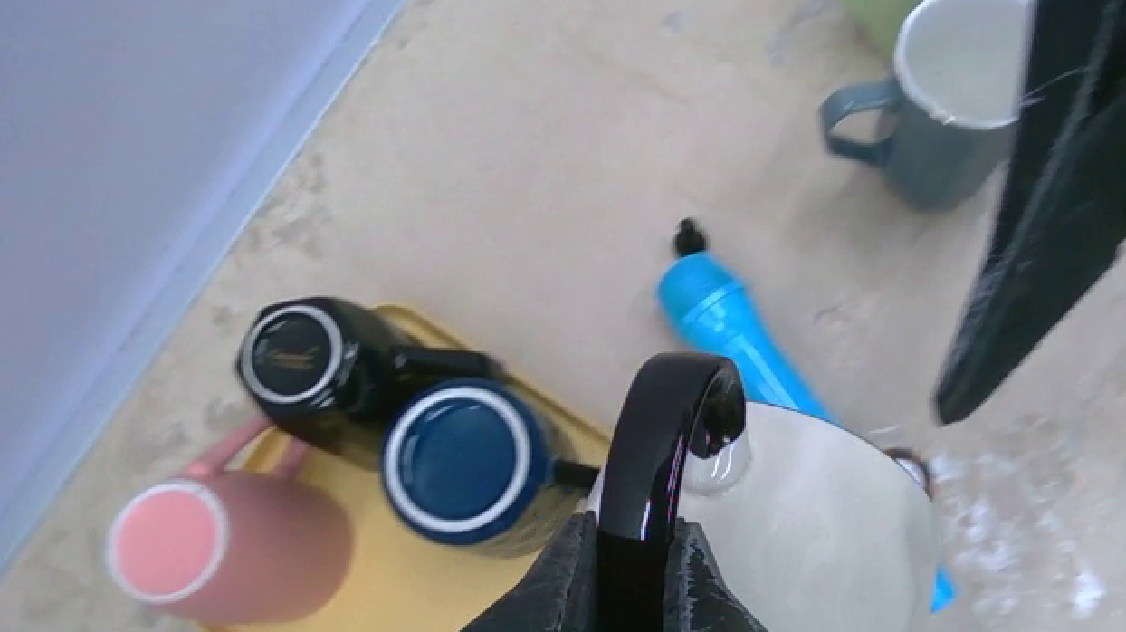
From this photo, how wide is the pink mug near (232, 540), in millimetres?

That'd be about 107 millimetres.

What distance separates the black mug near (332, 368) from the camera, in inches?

It's about 14.1 inches away.

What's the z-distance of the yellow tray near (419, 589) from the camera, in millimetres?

I'd estimate 445 millimetres.

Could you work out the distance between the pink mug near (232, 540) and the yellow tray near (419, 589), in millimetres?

Approximately 113 millimetres.

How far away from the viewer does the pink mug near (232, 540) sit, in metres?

Close to 0.358 metres.

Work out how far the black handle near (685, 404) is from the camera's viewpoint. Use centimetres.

Close to 13.5 centimetres.

